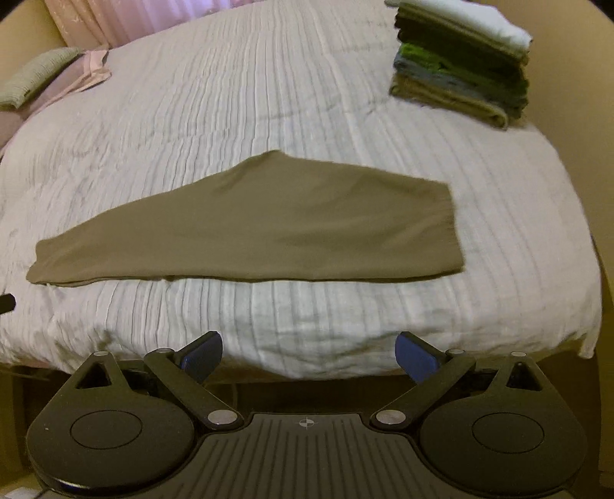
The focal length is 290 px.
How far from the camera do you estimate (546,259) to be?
1.081ft

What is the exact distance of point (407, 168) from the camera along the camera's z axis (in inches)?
16.58

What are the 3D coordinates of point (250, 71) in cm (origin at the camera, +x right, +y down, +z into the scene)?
(-14.7, -48.7, 57.8)

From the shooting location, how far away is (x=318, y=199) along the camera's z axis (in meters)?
0.392

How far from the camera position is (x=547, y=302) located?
0.309 meters

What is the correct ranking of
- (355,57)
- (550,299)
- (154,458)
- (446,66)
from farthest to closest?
(355,57), (446,66), (550,299), (154,458)

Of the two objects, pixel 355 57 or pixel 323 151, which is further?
pixel 355 57

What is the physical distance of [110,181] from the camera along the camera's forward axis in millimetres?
476

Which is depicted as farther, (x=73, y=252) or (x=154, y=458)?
(x=73, y=252)

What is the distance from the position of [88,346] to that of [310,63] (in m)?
0.756

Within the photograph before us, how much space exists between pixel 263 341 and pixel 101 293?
0.912 ft

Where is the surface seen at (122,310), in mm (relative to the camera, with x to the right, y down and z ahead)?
(-272, 60, 351)

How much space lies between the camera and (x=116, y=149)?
0.525 metres

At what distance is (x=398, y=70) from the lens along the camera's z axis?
18.05 inches

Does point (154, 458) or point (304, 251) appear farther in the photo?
point (304, 251)

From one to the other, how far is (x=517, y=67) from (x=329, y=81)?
0.404 meters

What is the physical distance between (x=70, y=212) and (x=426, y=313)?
2.306ft

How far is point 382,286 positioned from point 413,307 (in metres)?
0.046

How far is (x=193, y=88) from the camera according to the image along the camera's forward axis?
57.8cm

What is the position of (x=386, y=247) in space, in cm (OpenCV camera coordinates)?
(9.8, -2.7, 35.9)

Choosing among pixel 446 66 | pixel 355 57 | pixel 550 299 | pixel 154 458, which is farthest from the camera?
pixel 355 57

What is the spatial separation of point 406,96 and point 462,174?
0.235m

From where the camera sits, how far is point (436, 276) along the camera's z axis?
1.124 ft
